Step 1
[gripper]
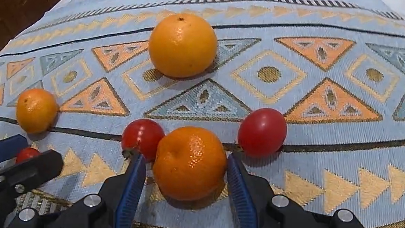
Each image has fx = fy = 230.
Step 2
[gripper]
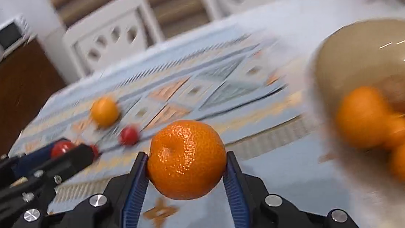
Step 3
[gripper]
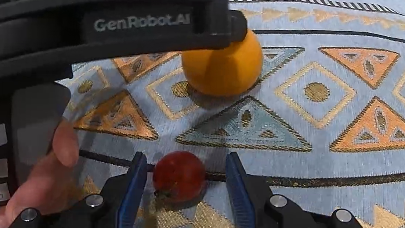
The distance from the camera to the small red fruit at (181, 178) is 0.109 metres.
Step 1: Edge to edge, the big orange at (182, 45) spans 0.056 metres.
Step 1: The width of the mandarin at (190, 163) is 0.039 metres.
